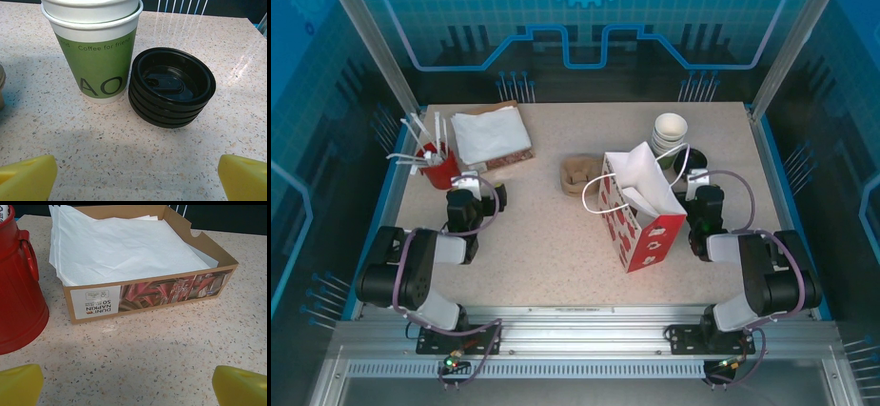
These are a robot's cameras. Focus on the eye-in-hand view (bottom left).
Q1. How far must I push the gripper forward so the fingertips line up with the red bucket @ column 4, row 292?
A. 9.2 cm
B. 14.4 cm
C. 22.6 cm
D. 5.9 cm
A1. D

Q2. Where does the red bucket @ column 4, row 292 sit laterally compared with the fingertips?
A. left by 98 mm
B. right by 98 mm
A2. A

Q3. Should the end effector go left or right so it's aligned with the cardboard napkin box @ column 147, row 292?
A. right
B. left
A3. A

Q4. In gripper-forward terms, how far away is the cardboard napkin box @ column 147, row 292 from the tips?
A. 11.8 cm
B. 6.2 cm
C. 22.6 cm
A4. A

